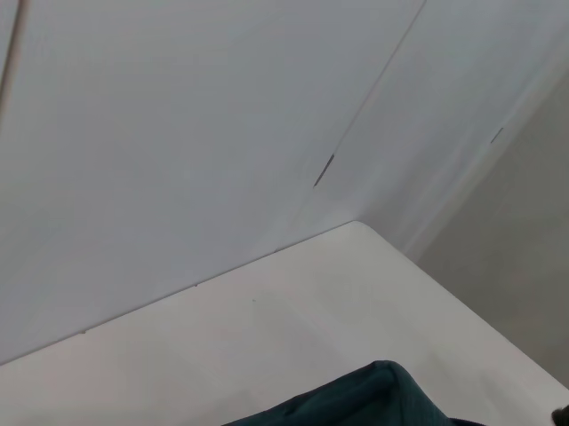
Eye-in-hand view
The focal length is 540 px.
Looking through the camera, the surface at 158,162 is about 0.369 m away.
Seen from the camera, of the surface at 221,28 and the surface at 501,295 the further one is the surface at 501,295.
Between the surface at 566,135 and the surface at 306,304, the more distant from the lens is the surface at 566,135.
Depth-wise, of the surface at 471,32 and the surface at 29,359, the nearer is the surface at 29,359.
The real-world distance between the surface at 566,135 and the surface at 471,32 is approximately 1.052 m.
